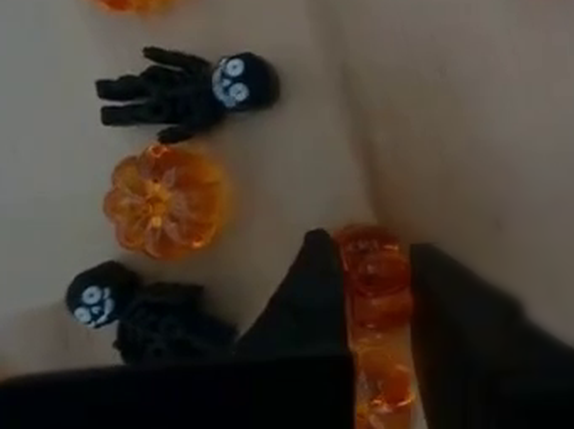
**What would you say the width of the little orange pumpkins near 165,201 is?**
approximately 26 mm

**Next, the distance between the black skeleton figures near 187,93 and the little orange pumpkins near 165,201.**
approximately 22 mm

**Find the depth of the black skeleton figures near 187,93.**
approximately 106 mm

